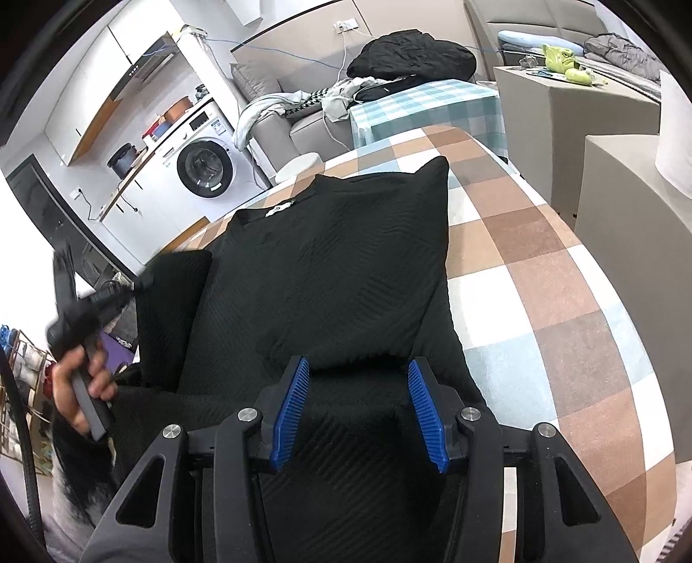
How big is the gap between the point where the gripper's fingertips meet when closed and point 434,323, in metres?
0.077

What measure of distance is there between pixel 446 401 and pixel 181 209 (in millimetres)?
2607

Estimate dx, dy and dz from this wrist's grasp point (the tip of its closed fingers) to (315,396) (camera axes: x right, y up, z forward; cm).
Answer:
(-3.1, -3.7, 5.7)

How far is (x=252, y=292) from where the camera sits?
297mm

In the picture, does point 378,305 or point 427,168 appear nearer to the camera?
point 378,305

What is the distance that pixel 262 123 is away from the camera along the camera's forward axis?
131.5cm

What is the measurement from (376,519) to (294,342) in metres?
0.159

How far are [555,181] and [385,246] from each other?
25.39 inches

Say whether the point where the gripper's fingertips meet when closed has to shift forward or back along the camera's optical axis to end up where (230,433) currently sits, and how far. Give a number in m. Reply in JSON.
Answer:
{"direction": "back", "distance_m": 0.064}

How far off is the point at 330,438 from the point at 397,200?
0.252 metres

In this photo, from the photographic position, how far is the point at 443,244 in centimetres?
22.2

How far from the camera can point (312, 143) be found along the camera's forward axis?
1485 mm

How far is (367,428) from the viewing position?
0.148 meters

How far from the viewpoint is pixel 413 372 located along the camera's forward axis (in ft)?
0.374

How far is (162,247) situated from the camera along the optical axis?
87.85 inches

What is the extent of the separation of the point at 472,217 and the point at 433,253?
3.09 inches

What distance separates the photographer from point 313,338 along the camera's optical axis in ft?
0.723

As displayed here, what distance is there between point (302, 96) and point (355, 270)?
72.05 inches

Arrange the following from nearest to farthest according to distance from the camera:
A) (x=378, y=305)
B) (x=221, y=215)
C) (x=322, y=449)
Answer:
(x=322, y=449) < (x=378, y=305) < (x=221, y=215)

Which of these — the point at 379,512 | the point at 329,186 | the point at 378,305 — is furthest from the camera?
the point at 329,186

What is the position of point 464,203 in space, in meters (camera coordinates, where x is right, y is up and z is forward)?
(0.123, 0.107, 0.266)

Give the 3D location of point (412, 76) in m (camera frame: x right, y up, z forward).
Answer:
(0.343, 1.331, 1.141)

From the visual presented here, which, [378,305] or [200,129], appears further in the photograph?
[200,129]

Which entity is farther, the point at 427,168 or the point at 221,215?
the point at 221,215

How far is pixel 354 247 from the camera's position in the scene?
0.268m

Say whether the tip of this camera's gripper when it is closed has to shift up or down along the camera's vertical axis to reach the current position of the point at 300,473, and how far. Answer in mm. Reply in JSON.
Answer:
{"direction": "down", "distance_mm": 82}

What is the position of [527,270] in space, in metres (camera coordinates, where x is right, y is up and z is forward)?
(0.148, 0.023, 0.190)
